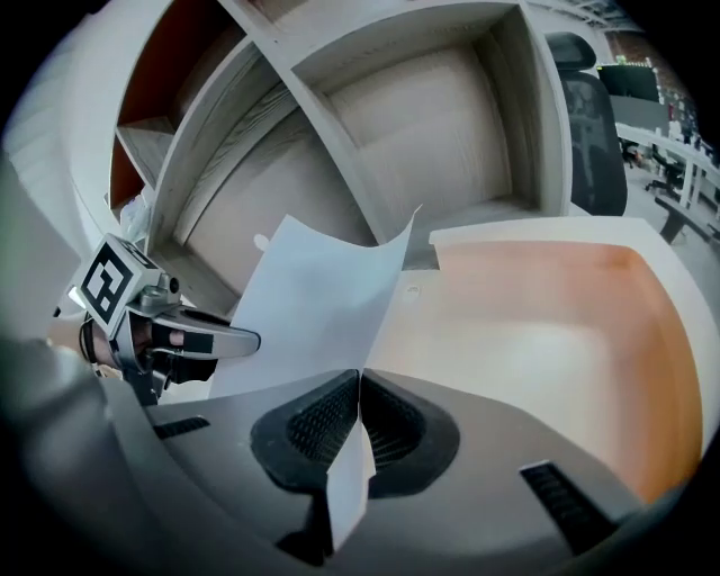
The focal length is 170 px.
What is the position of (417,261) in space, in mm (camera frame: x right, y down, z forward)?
(82, -35, 228)

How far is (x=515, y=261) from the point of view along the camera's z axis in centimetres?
12.9

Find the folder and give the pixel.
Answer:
(321, 298)

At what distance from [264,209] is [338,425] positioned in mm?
401

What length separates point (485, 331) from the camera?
4.88 inches

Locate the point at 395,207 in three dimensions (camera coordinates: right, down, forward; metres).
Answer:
(0.068, -0.149, 0.297)

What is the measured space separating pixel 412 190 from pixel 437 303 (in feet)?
0.704

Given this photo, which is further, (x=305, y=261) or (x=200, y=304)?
(x=200, y=304)

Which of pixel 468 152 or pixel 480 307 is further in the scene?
pixel 468 152

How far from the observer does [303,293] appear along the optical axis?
0.584ft

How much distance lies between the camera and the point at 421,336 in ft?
0.498

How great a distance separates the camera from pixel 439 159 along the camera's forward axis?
0.225 metres

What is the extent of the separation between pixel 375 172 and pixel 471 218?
0.182 metres

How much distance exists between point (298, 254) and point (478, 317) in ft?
0.651

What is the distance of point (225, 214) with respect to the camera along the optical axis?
1.105 ft

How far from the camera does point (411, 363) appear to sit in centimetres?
13.9

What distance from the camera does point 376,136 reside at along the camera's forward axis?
21.6 centimetres

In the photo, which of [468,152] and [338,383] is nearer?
[338,383]
